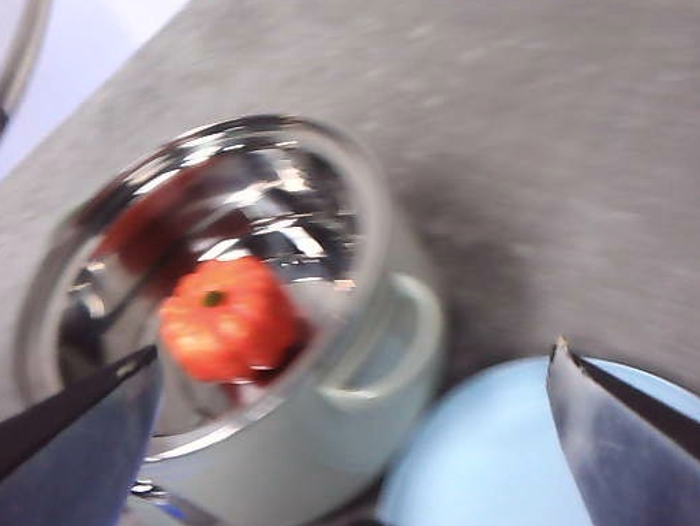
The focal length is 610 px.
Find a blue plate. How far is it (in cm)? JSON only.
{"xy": [496, 492], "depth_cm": 34.5}
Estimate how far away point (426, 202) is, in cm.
49.6
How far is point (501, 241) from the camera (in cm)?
44.6
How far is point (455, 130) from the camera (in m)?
0.534
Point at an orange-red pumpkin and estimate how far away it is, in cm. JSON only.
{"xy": [229, 316], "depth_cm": 35.6}
